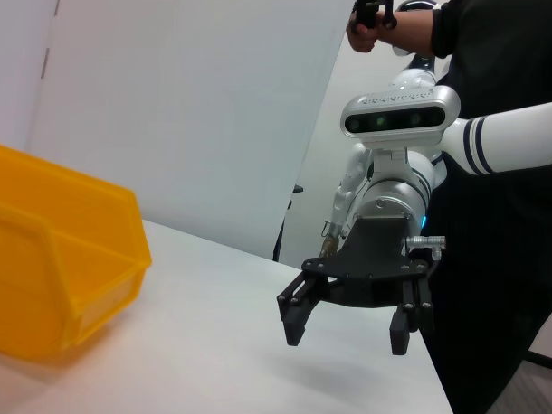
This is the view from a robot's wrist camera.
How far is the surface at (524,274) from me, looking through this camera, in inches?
42.0 inches.
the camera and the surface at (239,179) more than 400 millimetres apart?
Yes.
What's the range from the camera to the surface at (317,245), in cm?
272.3 centimetres.
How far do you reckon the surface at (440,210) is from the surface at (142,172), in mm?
578 millimetres.
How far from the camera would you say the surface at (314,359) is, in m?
0.566 metres.
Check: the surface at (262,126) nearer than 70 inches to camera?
Yes.
